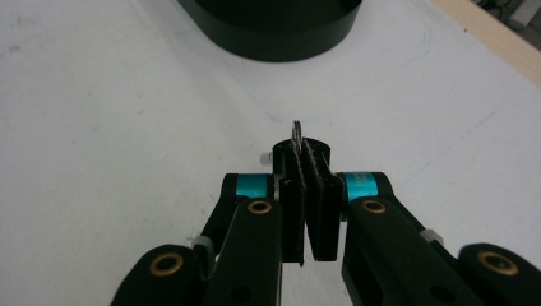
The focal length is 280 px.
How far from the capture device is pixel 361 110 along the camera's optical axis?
211mm

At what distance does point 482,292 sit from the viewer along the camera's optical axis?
51 mm

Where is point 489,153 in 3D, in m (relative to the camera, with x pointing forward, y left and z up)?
(0.199, -0.159, -0.001)

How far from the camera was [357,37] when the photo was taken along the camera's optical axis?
24.3 cm

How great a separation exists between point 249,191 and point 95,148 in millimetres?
156

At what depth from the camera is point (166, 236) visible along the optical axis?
16.8 cm

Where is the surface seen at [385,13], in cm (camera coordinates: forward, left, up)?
(25.8, -10.8, 13.0)

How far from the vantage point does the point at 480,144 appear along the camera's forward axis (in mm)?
202

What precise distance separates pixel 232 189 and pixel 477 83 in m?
0.240

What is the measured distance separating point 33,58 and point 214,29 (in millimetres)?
148

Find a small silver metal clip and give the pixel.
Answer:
(296, 130)

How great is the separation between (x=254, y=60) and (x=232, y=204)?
172mm

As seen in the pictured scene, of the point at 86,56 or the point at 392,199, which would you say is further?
the point at 86,56

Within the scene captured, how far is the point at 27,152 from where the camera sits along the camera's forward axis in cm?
18.8

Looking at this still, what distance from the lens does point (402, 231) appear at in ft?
0.201

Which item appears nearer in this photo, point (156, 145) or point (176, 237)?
point (176, 237)

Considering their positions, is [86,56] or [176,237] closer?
[176,237]

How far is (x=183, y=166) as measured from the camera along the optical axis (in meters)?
0.187
